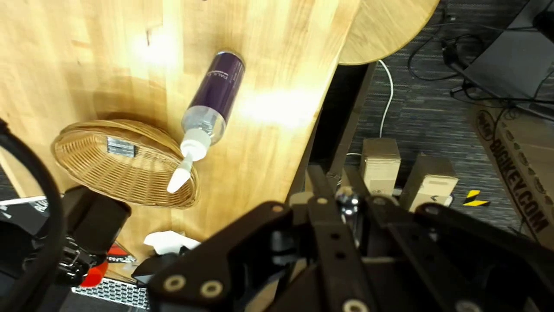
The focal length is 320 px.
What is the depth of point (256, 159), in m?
0.59
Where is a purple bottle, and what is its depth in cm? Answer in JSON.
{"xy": [204, 120], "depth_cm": 33.0}
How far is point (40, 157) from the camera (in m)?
0.64
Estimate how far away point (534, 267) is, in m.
0.09
